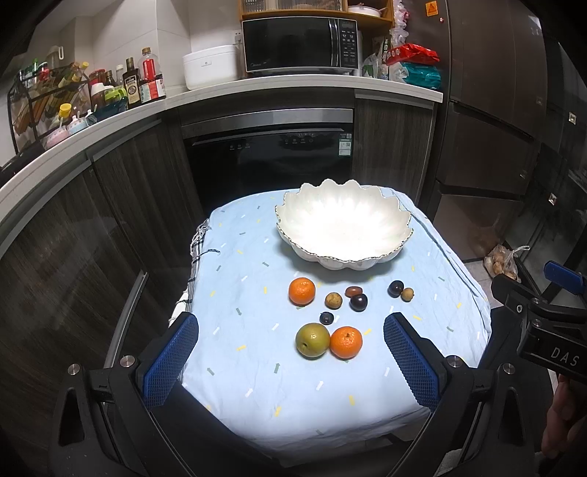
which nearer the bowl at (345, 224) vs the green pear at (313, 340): The green pear
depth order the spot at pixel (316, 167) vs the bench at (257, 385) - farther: The spot at pixel (316, 167)
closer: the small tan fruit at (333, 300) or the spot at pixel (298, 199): The small tan fruit at (333, 300)
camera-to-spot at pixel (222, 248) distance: 0.478m
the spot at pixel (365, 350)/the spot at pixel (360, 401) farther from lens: The spot at pixel (365, 350)
